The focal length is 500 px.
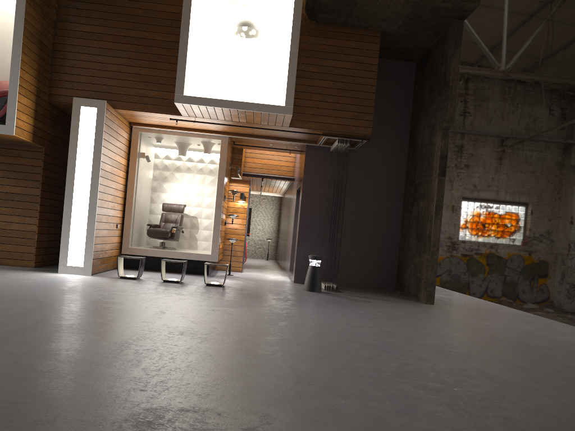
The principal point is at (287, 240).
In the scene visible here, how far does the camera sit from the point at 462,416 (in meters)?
3.04

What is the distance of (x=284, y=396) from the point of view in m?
3.11

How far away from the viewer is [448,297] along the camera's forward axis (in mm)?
10808

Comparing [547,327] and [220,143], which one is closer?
[547,327]

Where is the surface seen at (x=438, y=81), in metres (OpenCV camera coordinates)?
(2.86, -3.02, 9.43)

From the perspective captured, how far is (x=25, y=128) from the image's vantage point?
27.3 feet

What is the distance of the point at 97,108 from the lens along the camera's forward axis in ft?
28.6

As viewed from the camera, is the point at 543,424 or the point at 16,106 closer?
the point at 543,424

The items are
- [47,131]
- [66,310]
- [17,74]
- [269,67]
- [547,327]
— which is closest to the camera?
[66,310]

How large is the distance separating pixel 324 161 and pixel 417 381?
767cm

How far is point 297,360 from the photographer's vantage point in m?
4.04

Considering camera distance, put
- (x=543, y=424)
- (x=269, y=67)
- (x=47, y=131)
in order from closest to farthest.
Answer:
(x=543, y=424), (x=47, y=131), (x=269, y=67)

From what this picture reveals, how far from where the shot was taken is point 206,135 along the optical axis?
10.6m

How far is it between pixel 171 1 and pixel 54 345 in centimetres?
756

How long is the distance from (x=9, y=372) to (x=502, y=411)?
312 cm

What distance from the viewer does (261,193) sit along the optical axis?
60.7ft

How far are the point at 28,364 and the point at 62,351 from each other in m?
0.39

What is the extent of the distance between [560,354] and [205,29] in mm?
8573

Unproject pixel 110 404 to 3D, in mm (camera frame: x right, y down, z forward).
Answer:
(-959, 894, 2701)

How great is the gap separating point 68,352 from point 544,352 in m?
4.71

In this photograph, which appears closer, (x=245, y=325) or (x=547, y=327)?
(x=245, y=325)

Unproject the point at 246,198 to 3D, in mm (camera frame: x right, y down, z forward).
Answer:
(-1025, -1029, 12353)

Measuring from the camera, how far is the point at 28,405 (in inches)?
102
